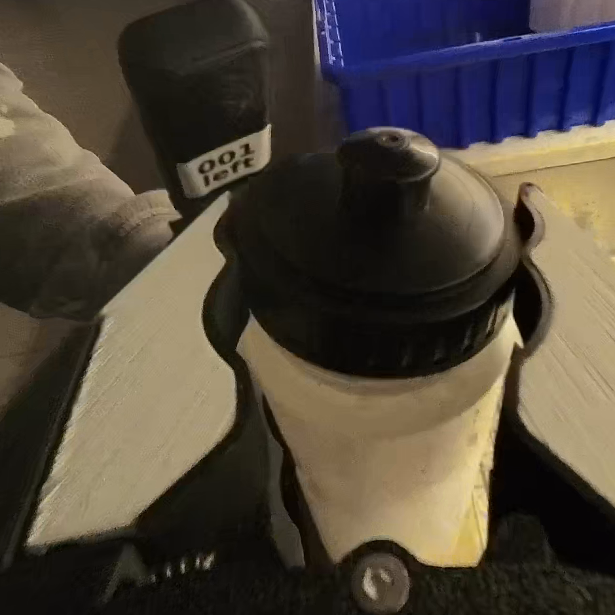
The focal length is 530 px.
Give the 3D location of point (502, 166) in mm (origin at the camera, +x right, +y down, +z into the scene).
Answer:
(177, -127, 445)

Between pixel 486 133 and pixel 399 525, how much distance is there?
393mm

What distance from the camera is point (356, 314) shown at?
0.10m

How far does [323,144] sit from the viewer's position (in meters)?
0.51

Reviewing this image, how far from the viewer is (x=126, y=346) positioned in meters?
0.09

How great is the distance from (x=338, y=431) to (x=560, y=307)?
56 mm

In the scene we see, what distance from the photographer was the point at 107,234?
0.29m

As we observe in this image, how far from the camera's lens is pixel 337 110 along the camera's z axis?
0.54m

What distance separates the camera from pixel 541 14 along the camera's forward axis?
20.80 inches

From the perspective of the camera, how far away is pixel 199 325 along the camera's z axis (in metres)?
0.09

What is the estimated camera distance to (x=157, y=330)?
0.09m

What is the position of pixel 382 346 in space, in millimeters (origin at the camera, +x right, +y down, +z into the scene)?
(15, 7, 102)
